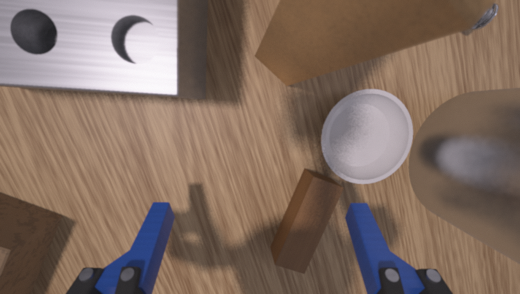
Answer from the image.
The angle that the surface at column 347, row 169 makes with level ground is 53°.
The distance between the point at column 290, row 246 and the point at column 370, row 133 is 8.7cm.
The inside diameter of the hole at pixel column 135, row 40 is 1.3cm.
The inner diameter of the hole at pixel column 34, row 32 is 1.2cm.
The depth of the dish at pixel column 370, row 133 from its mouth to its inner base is 1.0cm.
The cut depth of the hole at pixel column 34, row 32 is 1.3cm.
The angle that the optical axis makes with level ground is 78°.
